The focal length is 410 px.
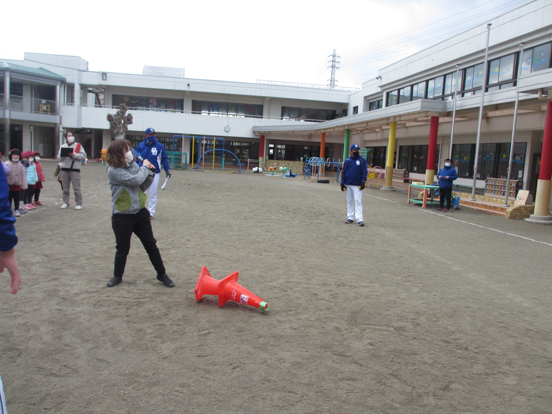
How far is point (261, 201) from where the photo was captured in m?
13.9

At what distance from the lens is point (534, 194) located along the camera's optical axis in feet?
59.7

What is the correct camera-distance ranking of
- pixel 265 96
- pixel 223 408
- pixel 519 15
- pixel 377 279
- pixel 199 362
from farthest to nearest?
pixel 265 96 → pixel 519 15 → pixel 377 279 → pixel 199 362 → pixel 223 408

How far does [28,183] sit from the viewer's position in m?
9.98

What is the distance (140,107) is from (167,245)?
1456 inches

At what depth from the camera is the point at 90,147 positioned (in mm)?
42375

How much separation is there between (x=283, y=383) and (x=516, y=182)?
1792 centimetres

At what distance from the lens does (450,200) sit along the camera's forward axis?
1431 cm

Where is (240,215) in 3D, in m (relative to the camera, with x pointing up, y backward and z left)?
(-0.21, -10.72, 0.92)

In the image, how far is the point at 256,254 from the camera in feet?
21.9

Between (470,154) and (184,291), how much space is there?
69.7 feet

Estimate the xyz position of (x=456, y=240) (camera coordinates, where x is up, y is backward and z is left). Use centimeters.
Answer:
(-73, -877, -390)

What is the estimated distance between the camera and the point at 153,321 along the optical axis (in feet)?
12.8

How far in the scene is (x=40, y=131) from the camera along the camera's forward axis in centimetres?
3788

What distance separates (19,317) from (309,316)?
2782 millimetres

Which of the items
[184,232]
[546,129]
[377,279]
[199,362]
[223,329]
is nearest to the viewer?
[199,362]

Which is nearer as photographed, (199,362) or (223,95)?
(199,362)

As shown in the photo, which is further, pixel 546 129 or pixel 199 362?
pixel 546 129

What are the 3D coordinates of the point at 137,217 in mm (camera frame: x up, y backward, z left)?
(-120, -4809, 1635)

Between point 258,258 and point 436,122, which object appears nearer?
point 258,258

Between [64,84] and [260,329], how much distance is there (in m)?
41.4

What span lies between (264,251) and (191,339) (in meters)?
3.35

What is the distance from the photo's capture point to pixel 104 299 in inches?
173
